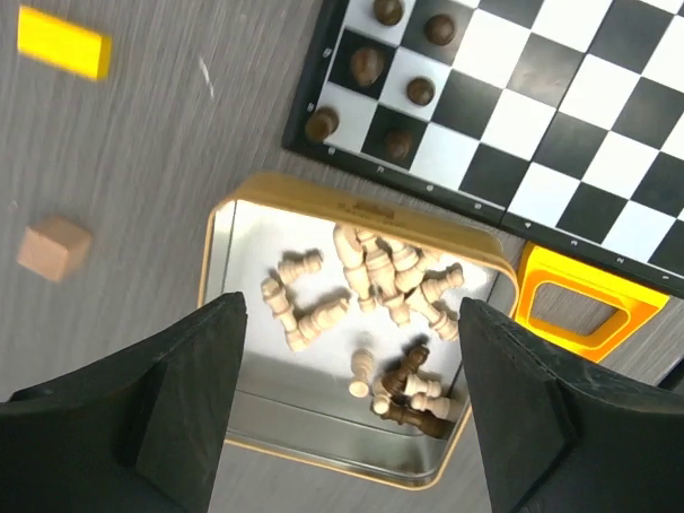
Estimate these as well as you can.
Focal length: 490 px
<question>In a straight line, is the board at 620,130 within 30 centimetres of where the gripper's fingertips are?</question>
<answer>Yep.</answer>
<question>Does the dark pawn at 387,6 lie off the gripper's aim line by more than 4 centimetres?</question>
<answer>Nope.</answer>
